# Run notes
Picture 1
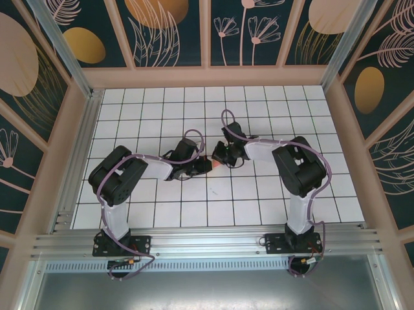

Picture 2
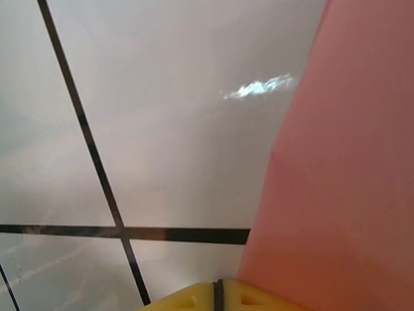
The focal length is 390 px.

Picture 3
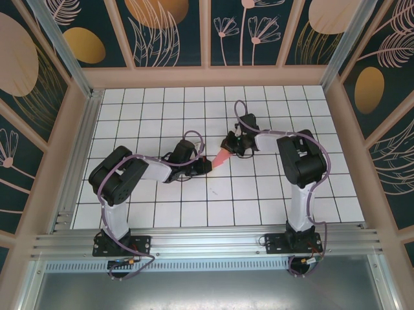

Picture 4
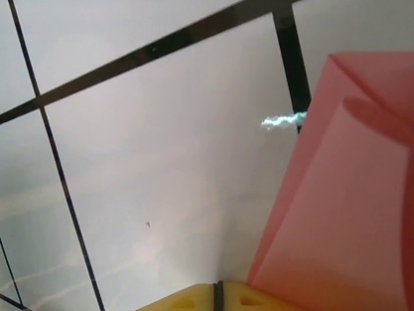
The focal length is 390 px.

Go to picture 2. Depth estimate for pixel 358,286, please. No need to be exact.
about 7cm
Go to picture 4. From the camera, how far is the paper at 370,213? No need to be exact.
about 6cm
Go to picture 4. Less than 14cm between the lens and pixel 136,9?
yes
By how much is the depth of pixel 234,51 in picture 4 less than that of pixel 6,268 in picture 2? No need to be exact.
10cm
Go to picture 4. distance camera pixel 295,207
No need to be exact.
about 7cm
